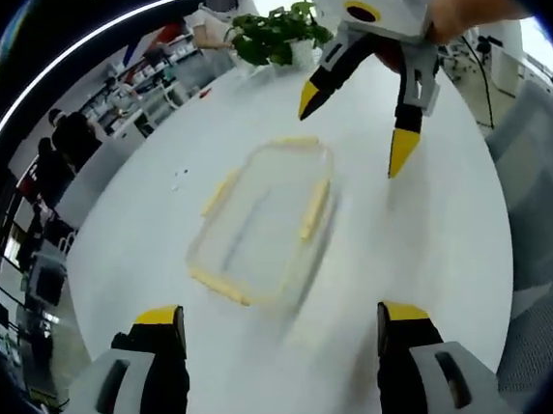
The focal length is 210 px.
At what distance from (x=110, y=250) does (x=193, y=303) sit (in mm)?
330

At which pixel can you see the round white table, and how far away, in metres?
(431, 240), 0.174 metres

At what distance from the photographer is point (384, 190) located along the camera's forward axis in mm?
232

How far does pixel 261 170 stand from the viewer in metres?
0.331

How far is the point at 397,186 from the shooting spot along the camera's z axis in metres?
0.228

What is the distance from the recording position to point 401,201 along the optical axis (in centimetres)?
21.4

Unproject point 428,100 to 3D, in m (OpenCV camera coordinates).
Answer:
(0.123, -0.088, 0.115)

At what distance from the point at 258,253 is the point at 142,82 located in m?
4.846

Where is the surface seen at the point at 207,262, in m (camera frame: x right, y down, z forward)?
(-0.092, 0.074, 0.255)

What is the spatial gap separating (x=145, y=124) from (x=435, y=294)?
314.5cm

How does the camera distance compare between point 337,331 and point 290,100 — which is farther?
point 290,100

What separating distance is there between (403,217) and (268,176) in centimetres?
20.4

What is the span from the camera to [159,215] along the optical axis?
0.361 metres

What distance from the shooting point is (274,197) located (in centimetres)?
28.5

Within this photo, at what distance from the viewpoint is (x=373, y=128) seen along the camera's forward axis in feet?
1.010

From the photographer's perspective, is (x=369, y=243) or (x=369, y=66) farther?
(x=369, y=66)

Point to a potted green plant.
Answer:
(276, 33)

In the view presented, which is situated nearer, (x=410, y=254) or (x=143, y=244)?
(x=410, y=254)

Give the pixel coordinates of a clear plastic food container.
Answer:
(261,221)

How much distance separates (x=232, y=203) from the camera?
305 mm
